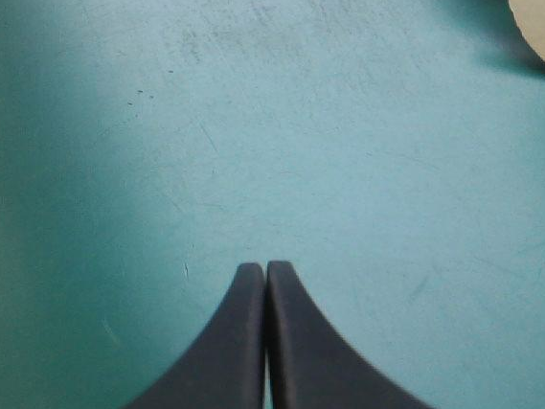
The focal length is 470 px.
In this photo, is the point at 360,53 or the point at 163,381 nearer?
the point at 163,381

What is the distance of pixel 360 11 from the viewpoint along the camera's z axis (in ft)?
1.314

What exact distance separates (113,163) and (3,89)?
0.362 feet

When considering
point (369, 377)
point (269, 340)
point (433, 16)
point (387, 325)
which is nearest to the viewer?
point (369, 377)

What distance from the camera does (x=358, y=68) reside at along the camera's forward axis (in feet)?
1.222

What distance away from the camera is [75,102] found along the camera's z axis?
347 millimetres

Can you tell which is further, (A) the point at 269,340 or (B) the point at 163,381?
(A) the point at 269,340

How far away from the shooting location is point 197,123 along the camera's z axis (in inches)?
13.53

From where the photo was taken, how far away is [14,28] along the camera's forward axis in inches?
14.81

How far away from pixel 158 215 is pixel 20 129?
0.124m

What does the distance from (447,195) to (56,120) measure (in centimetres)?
28.2

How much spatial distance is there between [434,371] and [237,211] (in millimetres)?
149

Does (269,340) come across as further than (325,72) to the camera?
No

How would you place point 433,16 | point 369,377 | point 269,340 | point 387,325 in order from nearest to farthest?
point 369,377
point 269,340
point 387,325
point 433,16

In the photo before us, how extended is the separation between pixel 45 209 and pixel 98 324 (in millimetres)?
86

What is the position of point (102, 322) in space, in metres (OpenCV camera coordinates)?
(-0.099, 0.068, 0.281)

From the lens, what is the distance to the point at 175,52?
1.223 ft

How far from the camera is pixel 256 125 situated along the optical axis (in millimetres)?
345

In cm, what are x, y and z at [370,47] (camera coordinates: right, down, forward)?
(8.0, -12.9, 38.3)

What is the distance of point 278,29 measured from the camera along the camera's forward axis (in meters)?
0.388

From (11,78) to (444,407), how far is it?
0.367m

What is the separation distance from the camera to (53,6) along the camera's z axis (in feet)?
1.275

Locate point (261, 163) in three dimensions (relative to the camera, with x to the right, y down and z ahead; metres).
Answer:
(-0.008, -0.029, 0.331)
